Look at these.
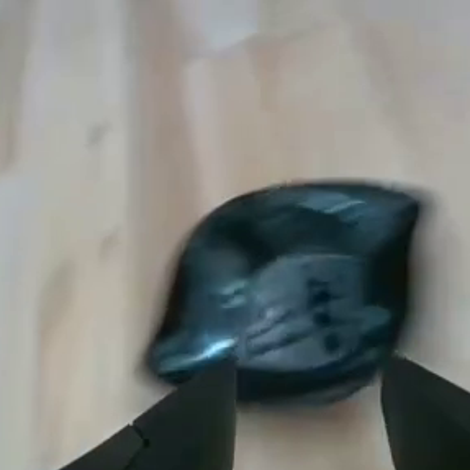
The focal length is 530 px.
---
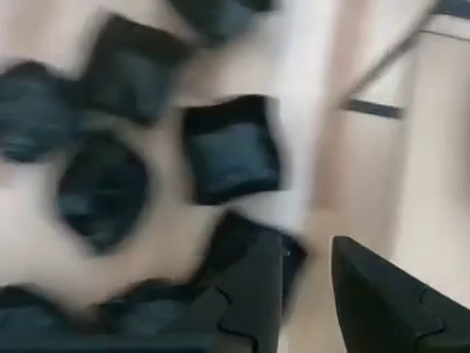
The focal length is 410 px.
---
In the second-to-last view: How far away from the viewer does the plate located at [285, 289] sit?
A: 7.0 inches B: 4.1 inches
A: 7.0 inches
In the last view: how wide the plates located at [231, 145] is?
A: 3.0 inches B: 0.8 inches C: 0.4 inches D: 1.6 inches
A: 3.0 inches
